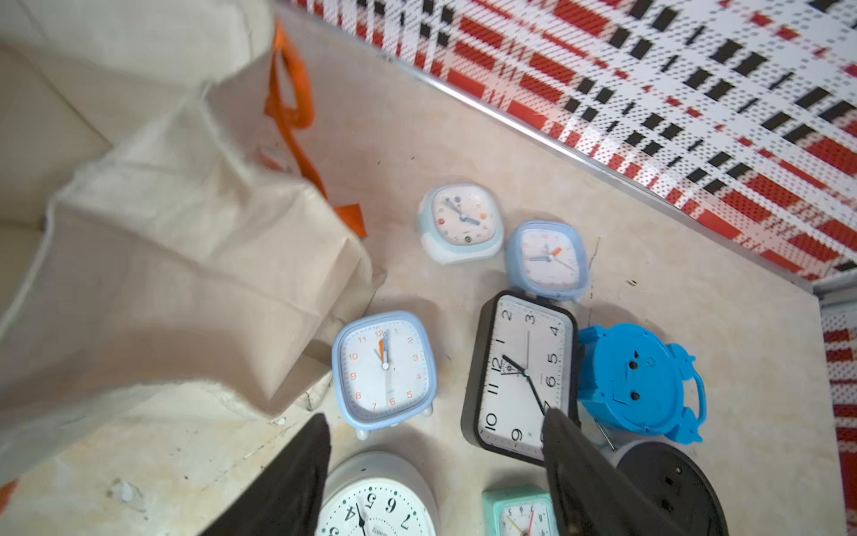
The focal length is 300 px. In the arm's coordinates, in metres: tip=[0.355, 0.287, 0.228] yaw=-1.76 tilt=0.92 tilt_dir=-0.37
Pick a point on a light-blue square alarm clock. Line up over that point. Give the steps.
Light-blue square alarm clock: pixel (385, 369)
Going straight down, the gripper lands at: (385, 420)
Gap right in the image ≈ -0.001 m
Gap up in the image ≈ 0.039 m
Image right, in the arm's axes = (cos(yaw), sin(yaw)) = (cos(-1.76), sin(-1.76)) = (-0.188, -0.982)
Image up, in the arm's axes = (-sin(yaw), cos(yaw)) = (0.982, -0.188)
Move = gap right × image right + gap up × image up = -0.001 × (-0.188, -0.982) + 0.039 × (0.982, -0.188) = (0.038, -0.006) m
New position = tip + move = (0.355, 0.287) + (0.038, -0.006) = (0.393, 0.281) m
Length of the move = √(0.038² + (-0.006)²) = 0.038 m
Lined up before the move (within 0.02 m)? 0.038 ≥ 0.02, so no
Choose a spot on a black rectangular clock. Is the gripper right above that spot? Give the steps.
Black rectangular clock: pixel (522, 375)
Going straight down, the gripper lands at: (385, 420)
Gap right in the image ≈ 0.137 m
Gap up in the image ≈ 0.038 m
Image right, in the arm's axes = (cos(yaw), sin(yaw)) = (cos(-1.76), sin(-1.76)) = (-0.188, -0.982)
Image up, in the arm's axes = (-sin(yaw), cos(yaw)) = (0.982, -0.188)
Move = gap right × image right + gap up × image up = 0.137 × (-0.188, -0.982) + 0.038 × (0.982, -0.188) = (0.012, -0.142) m
New position = tip + move = (0.355, 0.287) + (0.012, -0.142) = (0.367, 0.145) m
Length of the move = √(0.012² + (-0.142)²) = 0.143 m
Lined up (within 0.02 m)? 0.143 ≥ 0.02, so no
